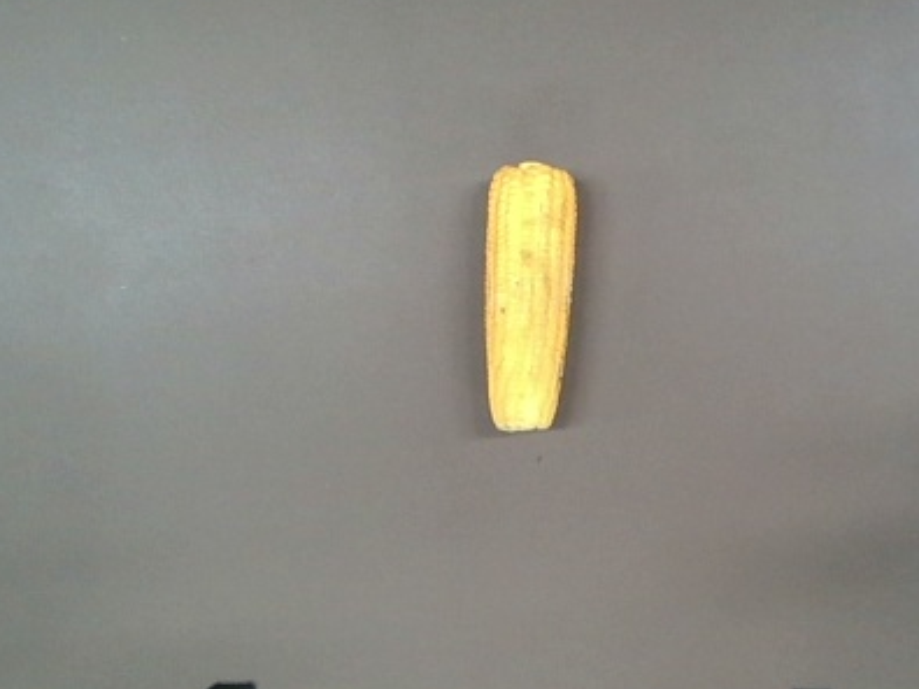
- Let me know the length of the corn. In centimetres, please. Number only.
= 15.3
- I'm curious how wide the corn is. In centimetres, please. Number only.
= 4.8
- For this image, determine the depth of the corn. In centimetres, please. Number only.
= 50.6
